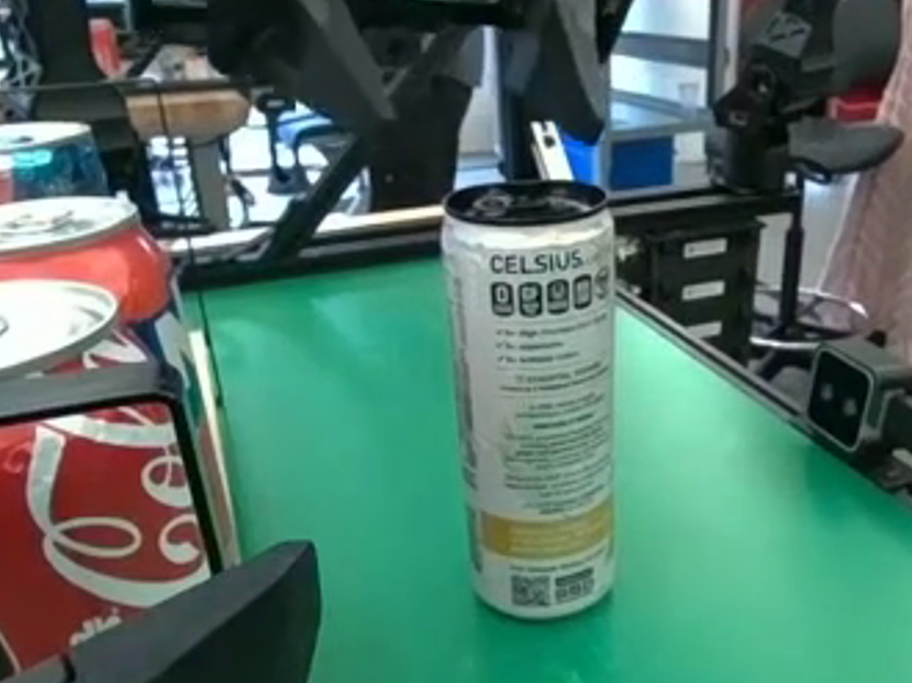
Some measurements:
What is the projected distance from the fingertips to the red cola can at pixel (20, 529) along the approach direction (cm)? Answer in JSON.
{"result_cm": 0.7}

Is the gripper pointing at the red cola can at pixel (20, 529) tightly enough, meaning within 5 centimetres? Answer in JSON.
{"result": false}

